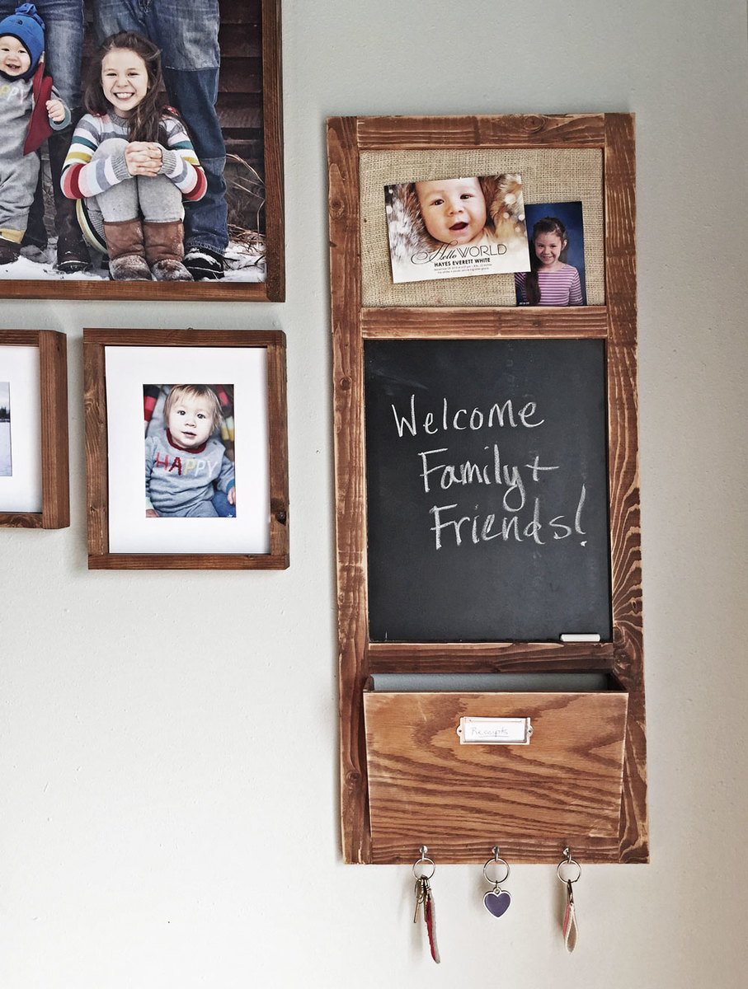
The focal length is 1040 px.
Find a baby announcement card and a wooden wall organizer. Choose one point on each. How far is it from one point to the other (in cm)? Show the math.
Baby announcement card: at (456, 227), depth ≈ 128.5 cm
Wooden wall organizer: at (422, 725), depth ≈ 125.9 cm
Difference in the image plane ≈ 60.9 cm
Depth difference = 128.5 − 125.9 = 2.6 cm
Total distance = √(difference in the image plane² + depth difference²) = √(60.9² + 2.6²) = 61.0 cm
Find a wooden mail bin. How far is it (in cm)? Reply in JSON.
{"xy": [493, 775], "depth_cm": 126.9}
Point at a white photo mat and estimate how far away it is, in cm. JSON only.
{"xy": [132, 449], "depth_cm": 129.7}
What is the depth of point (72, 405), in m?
1.316
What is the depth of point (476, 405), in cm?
129.6
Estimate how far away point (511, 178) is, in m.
1.282
